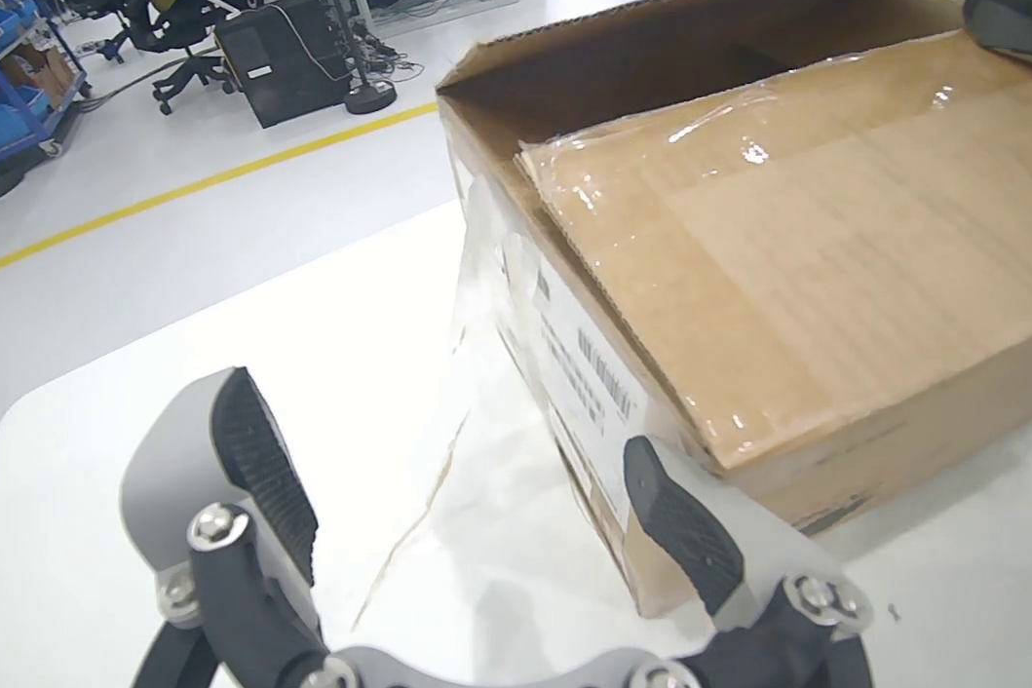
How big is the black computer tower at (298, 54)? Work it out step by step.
Actual size ≈ 50.5 cm
Edges: (235, 76), (339, 41)
Size in pixels = √((339 − 235)² + (76 − 41)²) = 110 px
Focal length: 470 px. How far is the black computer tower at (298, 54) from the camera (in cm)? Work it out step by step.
Distance = focal length × actual size ÷ size in pixels = 470 × 50.5 ÷ 110 = 215.8 cm
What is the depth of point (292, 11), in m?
1.977
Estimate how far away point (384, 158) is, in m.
1.889
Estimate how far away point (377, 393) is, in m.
0.345
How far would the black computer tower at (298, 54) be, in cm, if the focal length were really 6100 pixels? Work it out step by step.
Distance = focal length × actual size ÷ size in pixels = 6100 × 50.5 ÷ 110 = 2800.5 cm
